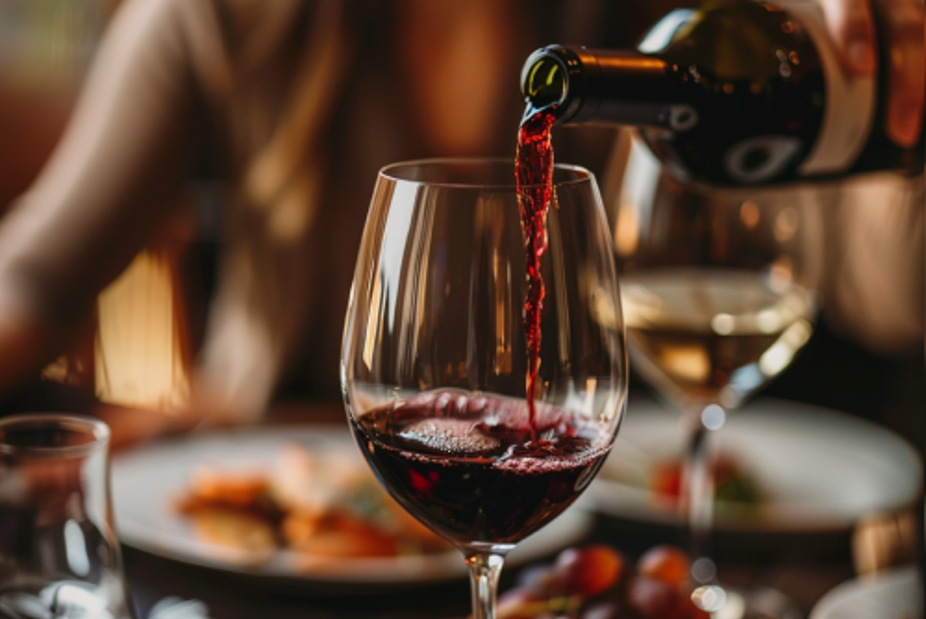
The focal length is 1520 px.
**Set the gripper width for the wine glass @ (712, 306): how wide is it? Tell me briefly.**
Best guess: 9.0 cm.

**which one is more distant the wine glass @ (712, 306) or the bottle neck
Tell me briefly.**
The wine glass, by depth.

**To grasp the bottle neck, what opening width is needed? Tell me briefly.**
Somewhere near 2.5 cm.

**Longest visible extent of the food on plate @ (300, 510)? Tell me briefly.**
Around 13.9 cm, longest side.

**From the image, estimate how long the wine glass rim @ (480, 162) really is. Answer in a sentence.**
It measures roughly 7.3 cm.

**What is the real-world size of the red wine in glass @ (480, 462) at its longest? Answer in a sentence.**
I'd say 8.1 cm.

